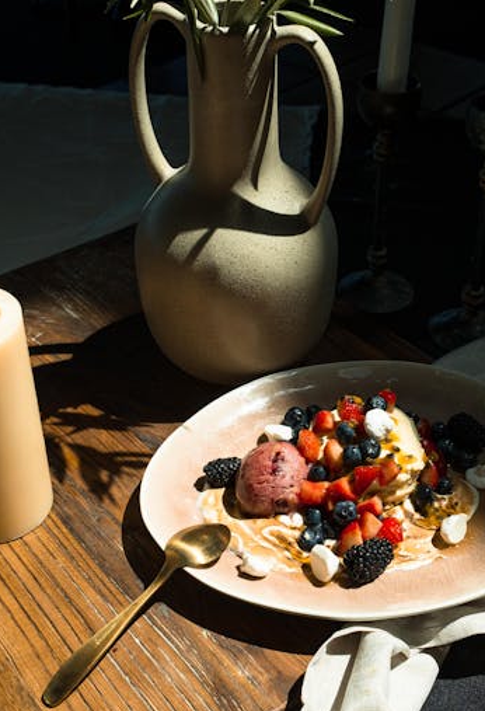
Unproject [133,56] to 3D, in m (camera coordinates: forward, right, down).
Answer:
(0.82, -0.09, -0.24)

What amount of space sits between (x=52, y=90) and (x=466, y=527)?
3.55 feet

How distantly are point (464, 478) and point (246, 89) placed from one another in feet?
1.08

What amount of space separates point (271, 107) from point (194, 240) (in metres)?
0.12

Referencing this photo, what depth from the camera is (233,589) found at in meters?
0.68

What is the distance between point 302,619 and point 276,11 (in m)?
0.41

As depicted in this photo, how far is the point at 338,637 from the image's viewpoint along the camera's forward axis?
26.0 inches

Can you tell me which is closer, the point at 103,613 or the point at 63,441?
the point at 103,613

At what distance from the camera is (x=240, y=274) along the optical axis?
790 mm

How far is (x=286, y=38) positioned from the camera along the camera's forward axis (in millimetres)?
729

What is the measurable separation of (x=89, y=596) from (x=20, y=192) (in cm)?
82

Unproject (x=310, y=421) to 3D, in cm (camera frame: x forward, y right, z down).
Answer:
(80, 5, 5)

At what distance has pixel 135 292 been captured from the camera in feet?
3.22

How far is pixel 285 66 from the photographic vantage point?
2.02 metres

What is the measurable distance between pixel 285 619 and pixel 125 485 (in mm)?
171

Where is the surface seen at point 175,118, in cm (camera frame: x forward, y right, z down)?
(152, -10, -35)

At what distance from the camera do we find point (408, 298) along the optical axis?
1.14 m

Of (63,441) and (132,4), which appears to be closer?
(132,4)

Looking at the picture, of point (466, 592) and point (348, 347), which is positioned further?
point (348, 347)

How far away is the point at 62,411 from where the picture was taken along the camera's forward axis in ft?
2.80

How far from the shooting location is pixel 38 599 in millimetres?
690
